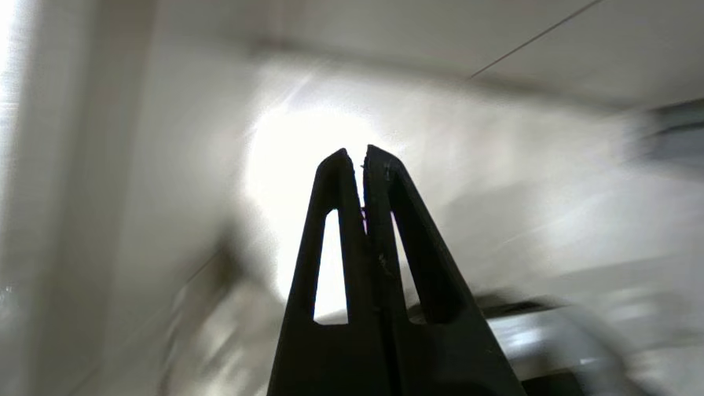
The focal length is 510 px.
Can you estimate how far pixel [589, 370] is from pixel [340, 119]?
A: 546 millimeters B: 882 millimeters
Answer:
A
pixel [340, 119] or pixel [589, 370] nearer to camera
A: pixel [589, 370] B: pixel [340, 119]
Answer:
A
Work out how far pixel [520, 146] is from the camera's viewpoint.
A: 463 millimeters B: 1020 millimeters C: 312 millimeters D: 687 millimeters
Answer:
B
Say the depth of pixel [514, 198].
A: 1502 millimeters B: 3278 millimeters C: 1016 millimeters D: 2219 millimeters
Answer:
C
